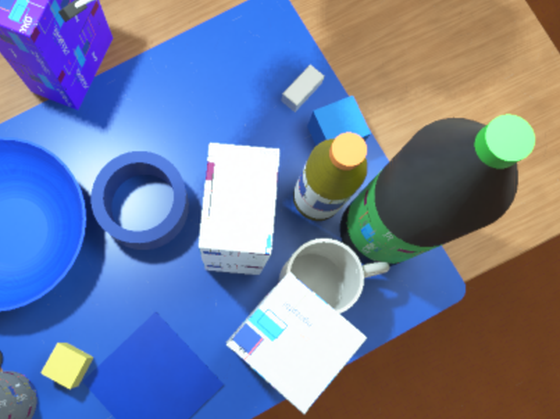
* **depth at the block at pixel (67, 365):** 23 inches
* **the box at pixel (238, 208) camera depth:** 19 inches
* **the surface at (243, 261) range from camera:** 22 inches
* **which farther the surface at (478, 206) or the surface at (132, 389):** the surface at (132, 389)
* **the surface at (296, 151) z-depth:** 27 inches
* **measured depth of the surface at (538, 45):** 29 inches
